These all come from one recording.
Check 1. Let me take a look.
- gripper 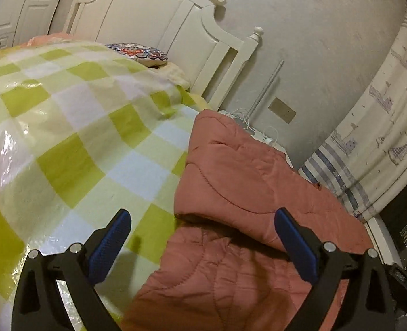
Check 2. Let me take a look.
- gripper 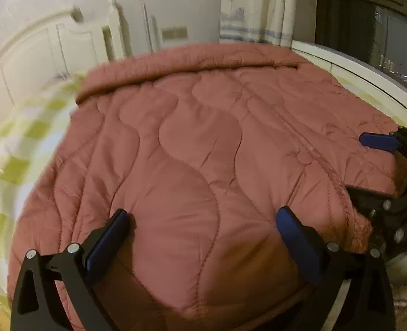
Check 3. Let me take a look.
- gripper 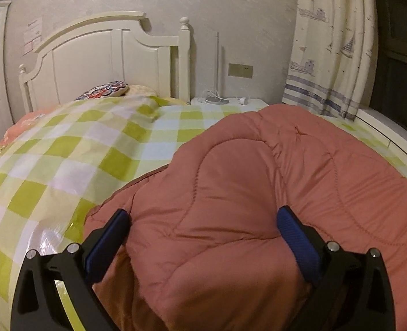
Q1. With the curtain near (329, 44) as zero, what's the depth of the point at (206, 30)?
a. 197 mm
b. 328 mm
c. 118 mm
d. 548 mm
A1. b. 328 mm

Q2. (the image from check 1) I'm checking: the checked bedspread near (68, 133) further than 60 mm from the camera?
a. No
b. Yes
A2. b. Yes

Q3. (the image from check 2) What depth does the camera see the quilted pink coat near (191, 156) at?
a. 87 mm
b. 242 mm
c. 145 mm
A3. c. 145 mm

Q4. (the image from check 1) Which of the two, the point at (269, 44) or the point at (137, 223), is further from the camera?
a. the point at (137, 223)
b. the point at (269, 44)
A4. b. the point at (269, 44)

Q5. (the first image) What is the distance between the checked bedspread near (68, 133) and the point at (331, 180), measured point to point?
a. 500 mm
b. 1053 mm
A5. b. 1053 mm

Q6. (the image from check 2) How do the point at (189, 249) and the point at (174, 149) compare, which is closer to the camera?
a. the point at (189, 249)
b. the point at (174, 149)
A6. a. the point at (189, 249)

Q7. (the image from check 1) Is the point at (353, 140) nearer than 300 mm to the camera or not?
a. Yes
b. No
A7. b. No

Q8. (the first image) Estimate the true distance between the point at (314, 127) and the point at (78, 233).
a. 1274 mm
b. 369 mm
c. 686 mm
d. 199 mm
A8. a. 1274 mm

